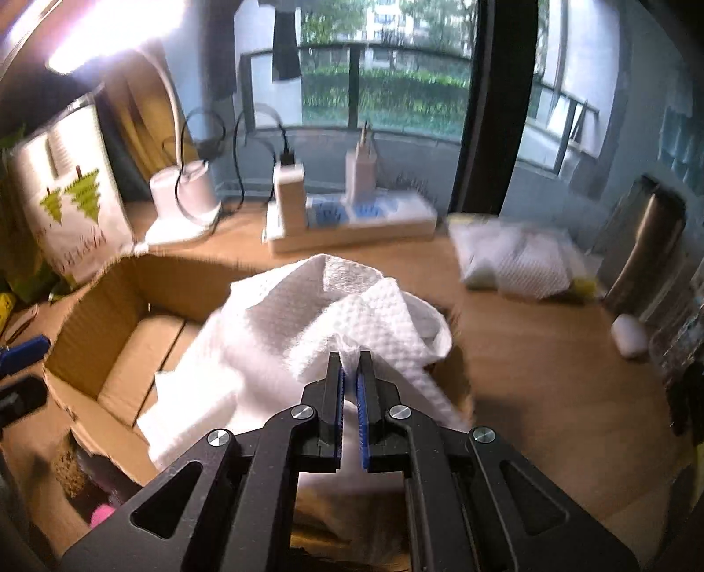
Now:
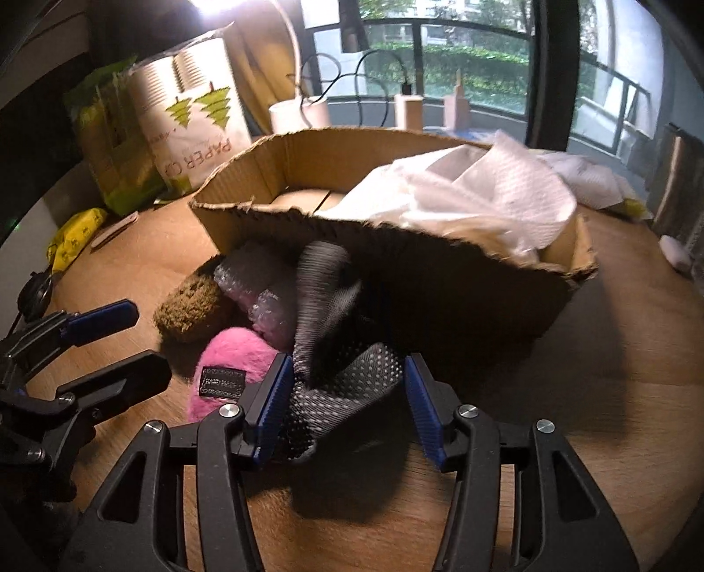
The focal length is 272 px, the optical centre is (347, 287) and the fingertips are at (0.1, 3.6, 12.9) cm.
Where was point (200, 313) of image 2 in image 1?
[79, 486]
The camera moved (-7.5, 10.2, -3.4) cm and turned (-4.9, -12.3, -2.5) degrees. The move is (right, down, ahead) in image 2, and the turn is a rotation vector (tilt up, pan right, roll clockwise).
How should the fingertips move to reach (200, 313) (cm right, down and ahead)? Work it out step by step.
In image 1: (79, 486)
Lens distortion: too large to triangulate
Estimated depth ≈ 15.0 cm
Right of the camera ≈ -9.1 cm
Down from the camera ≈ 1.6 cm
From the fingertips = (right, down, depth) - fingertips = (-9.1, 1.6, 15.0) - (0.1, 3.6, 12.9) = (-9.2, -2.0, 2.1) cm
Between the fingers? no
